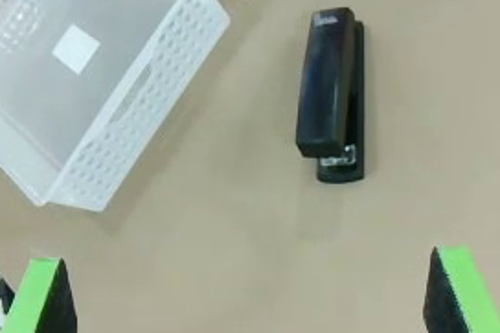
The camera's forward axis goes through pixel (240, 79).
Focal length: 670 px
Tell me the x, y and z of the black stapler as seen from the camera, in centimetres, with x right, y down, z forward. (5.7, 2.6, 41.1)
